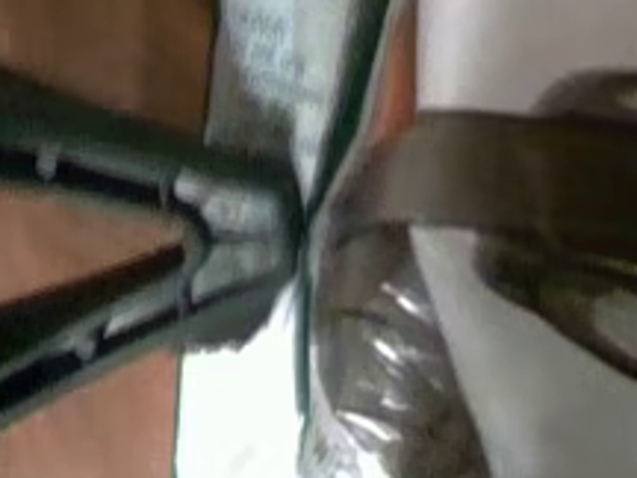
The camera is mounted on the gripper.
Report the depth value at the spot at pixel 538,78. Measure in inches. Use a full sentence.
From where the picture was taken, the spot at pixel 538,78 is about 2.9 inches away.
Tell me the distance between the camera and the spot at pixel 266,382. Measure in inches. Use a full sentence.
Relative to the camera, the spot at pixel 266,382 sits at a depth of 5.8 inches.
What is the depth value of the spot at pixel 517,95 in inches? Use a full sentence.
The z-distance from the camera to the spot at pixel 517,95 is 2.9 inches.
Find the distance between the spot at pixel 116,402 and the camera. Measure in inches. Use a full sentence.
The distance from the camera to the spot at pixel 116,402 is 8.6 inches.
distance the spot at pixel 538,78 and the spot at pixel 116,402
Measure in inches. Use a full sentence.
distance from the spot at pixel 538,78 to the spot at pixel 116,402 is roughly 6.5 inches
Work out which of the spot at pixel 213,4 and the spot at pixel 281,199 is closer to the camera. Use a full sentence.
Between the spot at pixel 281,199 and the spot at pixel 213,4, the nearer to the camera turns out to be the spot at pixel 281,199.
